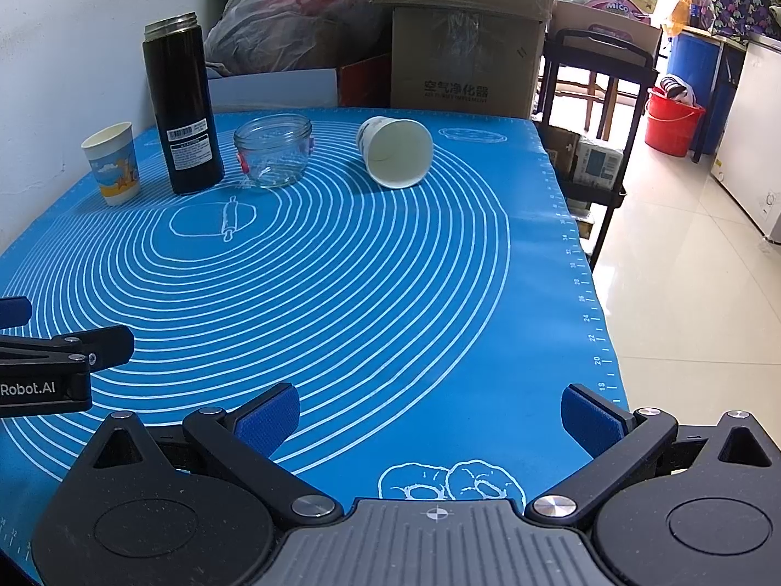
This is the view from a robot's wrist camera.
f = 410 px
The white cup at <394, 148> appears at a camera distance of 0.371 metres.
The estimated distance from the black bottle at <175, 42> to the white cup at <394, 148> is 0.256 metres.
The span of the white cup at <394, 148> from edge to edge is 0.071 metres.
